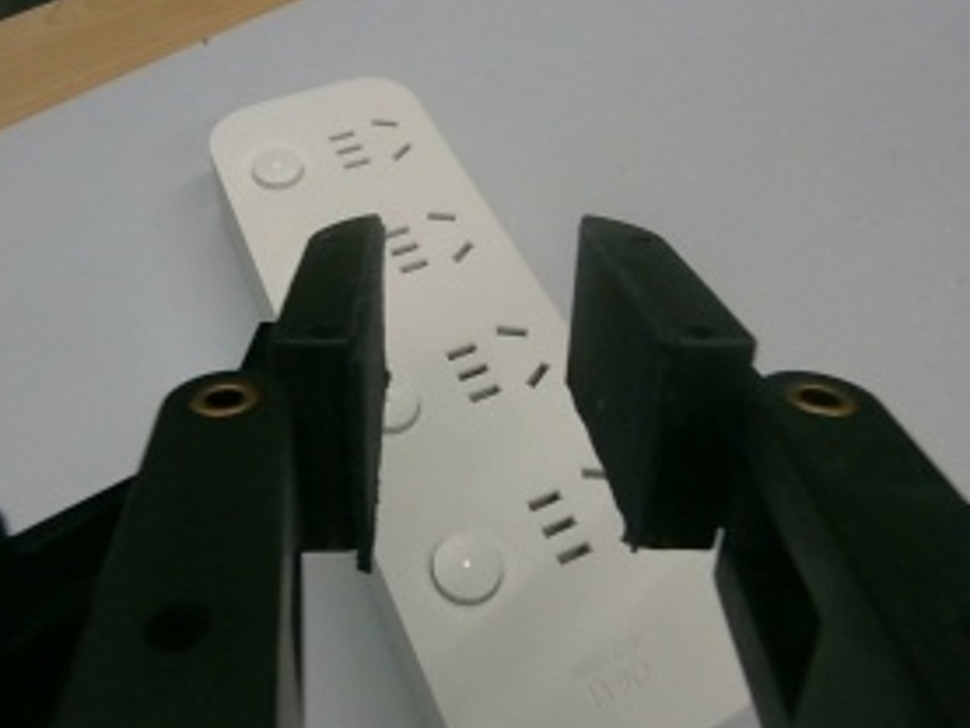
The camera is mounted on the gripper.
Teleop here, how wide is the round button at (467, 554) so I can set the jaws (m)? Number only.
0.014
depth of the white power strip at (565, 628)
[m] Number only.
0.152
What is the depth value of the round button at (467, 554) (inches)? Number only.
6.2
